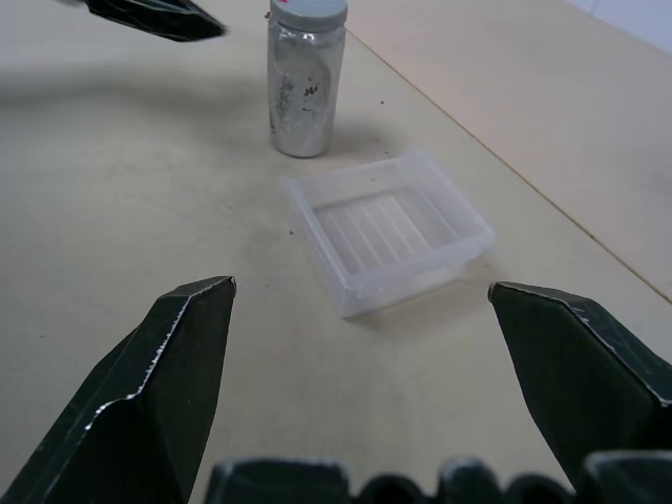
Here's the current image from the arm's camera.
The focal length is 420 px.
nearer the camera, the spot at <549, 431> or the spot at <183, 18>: spot at <549, 431>
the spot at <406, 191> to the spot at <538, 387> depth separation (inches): 9.7
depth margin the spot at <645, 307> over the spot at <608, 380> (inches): 8.5
